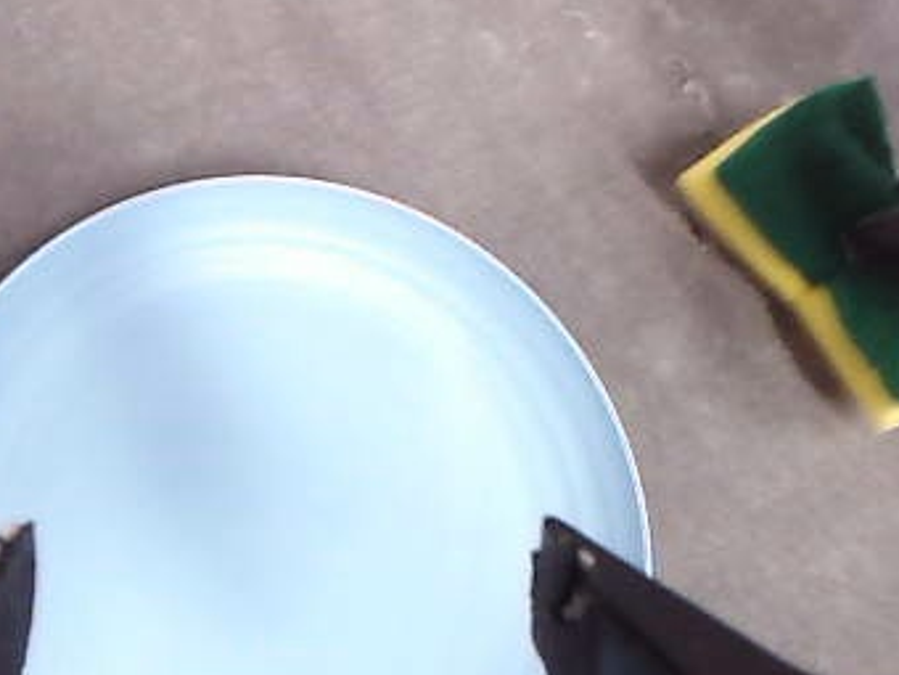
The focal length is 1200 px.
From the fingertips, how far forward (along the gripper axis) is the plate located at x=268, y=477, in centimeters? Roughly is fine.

19 cm.

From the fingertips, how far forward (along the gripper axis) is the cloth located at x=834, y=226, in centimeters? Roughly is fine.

25 cm.

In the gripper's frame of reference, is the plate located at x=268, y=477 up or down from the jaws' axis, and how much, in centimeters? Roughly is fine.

Down: 9 cm.

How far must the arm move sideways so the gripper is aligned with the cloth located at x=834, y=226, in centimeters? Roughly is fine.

Right: 17 cm.

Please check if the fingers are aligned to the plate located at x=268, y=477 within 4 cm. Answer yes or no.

No.

